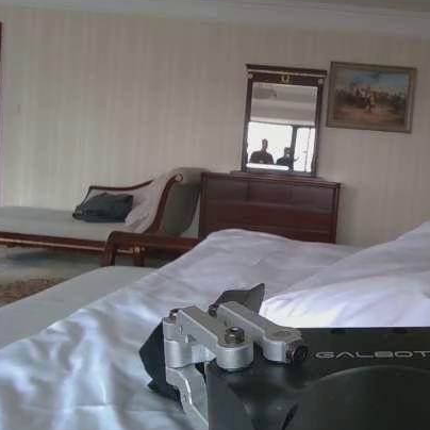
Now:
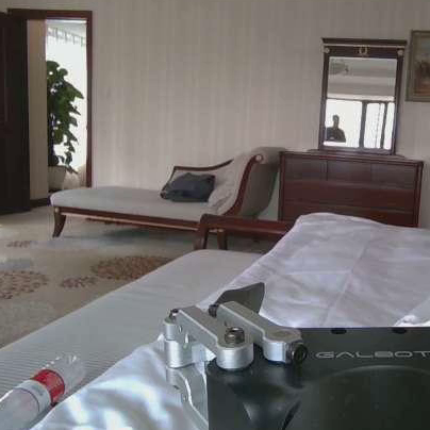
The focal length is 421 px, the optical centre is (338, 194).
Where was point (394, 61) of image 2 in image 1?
[315, 89]
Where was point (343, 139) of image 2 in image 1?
[269, 162]
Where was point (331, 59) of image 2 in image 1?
[255, 84]
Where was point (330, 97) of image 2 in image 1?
[253, 121]
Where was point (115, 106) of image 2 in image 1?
[25, 123]
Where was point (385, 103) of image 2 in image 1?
[309, 128]
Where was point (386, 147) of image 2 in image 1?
[308, 170]
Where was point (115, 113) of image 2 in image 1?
[25, 130]
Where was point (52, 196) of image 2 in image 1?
out of view
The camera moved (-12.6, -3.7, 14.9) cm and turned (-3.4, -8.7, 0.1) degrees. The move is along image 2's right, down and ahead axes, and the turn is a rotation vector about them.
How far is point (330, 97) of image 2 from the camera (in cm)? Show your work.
Match in image 1: (253, 121)
Lens distortion: small
With the camera's turn undone = (253, 121) rotated by (3.4, 8.7, -0.1) degrees = (317, 97)
Parallax in x = 317 - 330 = -13 px
Pixels from centre = 317 - 338 = -21 px
Depth = (focal length × move right - pixels from centre × move ahead) / parallax = (421 × (-12.6) - (-21) × 14.9) / (-13) = (-5304.6 - (-312.9)) / (-13) = -4991.7 / (-13) = 384.0 cm
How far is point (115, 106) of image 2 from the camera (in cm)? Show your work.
Match in image 1: (25, 123)
Lens distortion: small
With the camera's turn undone = (25, 123) rotated by (3.4, 8.7, -0.1) degrees = (112, 105)
Parallax in x = 112 - 115 = -3 px, too small to triangulate
Depth ≈ 414.2 cm
